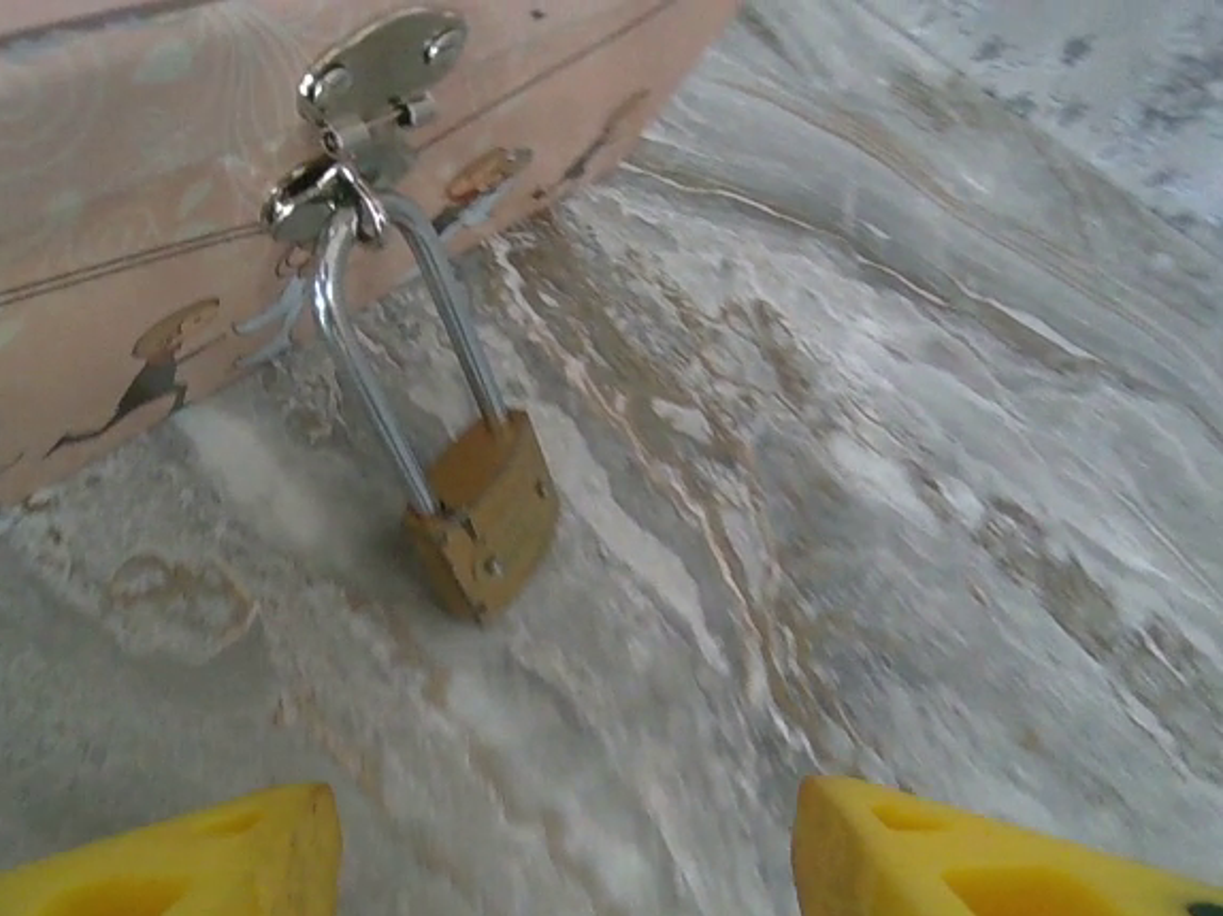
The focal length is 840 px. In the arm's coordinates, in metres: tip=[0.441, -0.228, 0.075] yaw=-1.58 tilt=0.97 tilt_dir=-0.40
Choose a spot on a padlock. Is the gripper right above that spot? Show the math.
Padlock: at (482, 516)
Spot straight below the gripper: (406, 843)
Offset right in the image ≈ 0.002 m
Offset up in the image ≈ 0.048 m
Image right, in the arm's axes = (cos(yaw), sin(yaw)) = (cos(-1.58), sin(-1.58)) = (-0.009, -1.000)
Image up, in the arm's axes = (-sin(yaw), cos(yaw)) = (1.000, -0.009)
Move = offset right · image right + offset up · image up = 0.002 · (-0.009, -1.000) + 0.048 · (1.000, -0.009) = (0.048, -0.002) m
Target = tip + move = (0.441, -0.228) + (0.048, -0.002) = (0.489, -0.230) m
Length of the move = √(0.048² + (-0.002)²) = 0.048 m
Lined up (within 0.02 m)? 0.048 ≥ 0.02, so no
